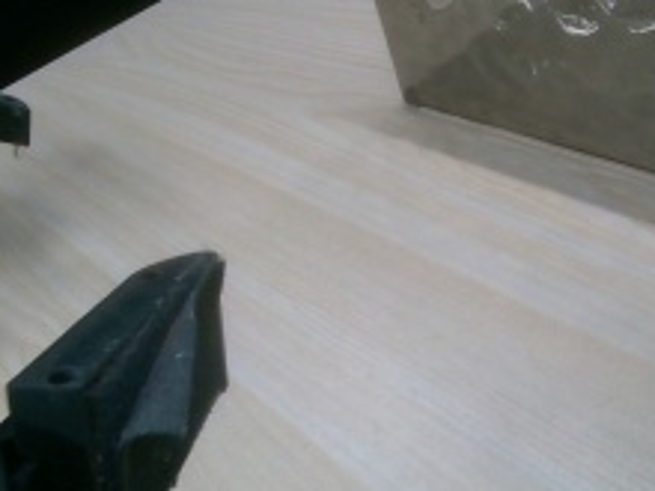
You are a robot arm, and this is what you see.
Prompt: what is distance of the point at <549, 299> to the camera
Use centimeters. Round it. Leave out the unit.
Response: 22

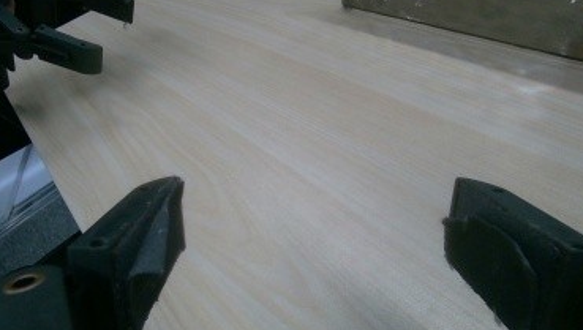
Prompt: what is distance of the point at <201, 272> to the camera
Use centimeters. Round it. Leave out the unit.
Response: 17

